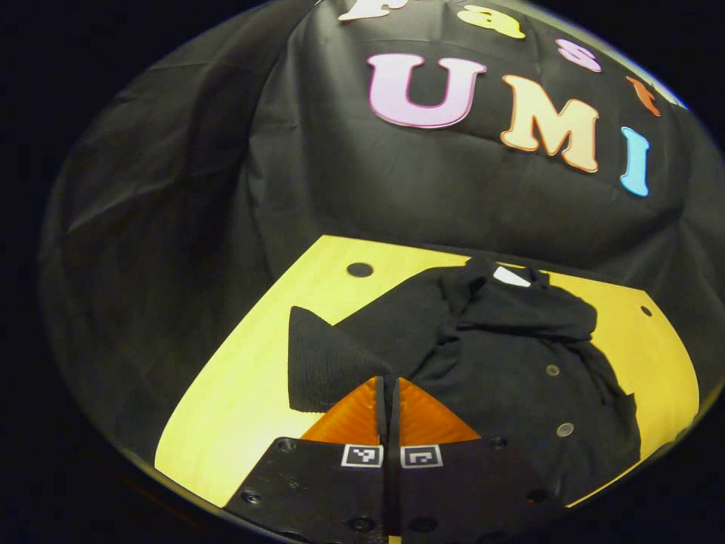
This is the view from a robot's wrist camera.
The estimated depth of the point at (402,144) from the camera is 53.3 centimetres.
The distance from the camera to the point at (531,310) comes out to 27.5 centimetres.
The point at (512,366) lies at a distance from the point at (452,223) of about 47.2 centimetres.
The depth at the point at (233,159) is 53.3 centimetres.
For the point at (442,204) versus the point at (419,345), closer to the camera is the point at (419,345).
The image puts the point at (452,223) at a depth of 59.8 centimetres.
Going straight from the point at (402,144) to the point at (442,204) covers 21.2 centimetres.
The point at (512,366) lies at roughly 22.4 centimetres from the camera.
